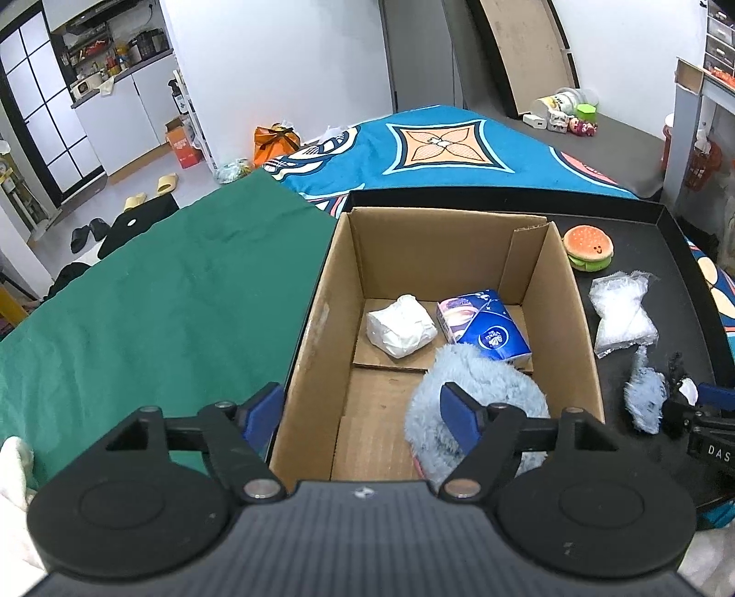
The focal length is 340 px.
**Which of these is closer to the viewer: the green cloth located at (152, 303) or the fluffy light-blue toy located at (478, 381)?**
The fluffy light-blue toy

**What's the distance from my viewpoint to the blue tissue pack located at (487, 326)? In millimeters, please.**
About 244mm

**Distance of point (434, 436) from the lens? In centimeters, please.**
About 16.0cm

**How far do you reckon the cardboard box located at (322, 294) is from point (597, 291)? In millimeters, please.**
About 242mm

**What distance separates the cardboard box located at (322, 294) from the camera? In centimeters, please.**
About 19.7cm

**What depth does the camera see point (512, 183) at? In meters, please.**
About 0.419m

